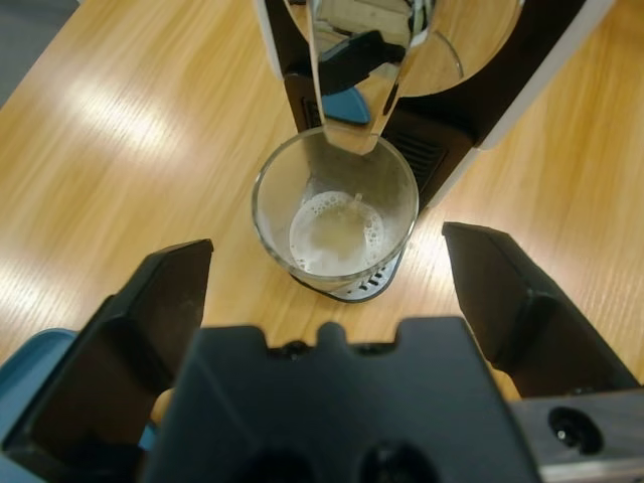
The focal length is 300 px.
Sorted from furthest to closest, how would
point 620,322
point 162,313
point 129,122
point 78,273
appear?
point 129,122, point 78,273, point 620,322, point 162,313

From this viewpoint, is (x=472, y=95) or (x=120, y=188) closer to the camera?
(x=472, y=95)

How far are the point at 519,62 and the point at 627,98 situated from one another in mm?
285

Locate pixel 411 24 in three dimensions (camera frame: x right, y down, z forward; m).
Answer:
(0.018, -0.051, 0.064)

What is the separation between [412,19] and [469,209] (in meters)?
0.200

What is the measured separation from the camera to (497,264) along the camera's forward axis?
0.086 meters

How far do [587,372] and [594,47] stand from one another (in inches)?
14.12

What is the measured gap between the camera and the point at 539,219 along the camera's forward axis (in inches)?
9.25

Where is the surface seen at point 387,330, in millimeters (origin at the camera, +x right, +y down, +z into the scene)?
(44, 52, 223)

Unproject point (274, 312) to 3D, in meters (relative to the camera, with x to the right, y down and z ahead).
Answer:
(-0.042, 0.039, 0.228)

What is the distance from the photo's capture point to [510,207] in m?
0.238

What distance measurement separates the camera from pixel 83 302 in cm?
23.5

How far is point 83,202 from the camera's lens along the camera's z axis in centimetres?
25.3

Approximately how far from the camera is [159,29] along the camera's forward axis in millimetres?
288

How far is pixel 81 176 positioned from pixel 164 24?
6.73 inches

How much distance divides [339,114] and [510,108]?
0.060 meters

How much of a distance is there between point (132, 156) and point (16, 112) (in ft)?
0.463

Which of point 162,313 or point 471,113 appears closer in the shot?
point 162,313

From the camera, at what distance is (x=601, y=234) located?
230 millimetres

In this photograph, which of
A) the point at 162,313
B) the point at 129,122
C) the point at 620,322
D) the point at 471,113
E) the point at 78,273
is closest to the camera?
the point at 162,313

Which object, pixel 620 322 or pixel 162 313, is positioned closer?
pixel 162 313

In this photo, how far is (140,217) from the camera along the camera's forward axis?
248 mm

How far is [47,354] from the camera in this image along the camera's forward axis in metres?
0.225
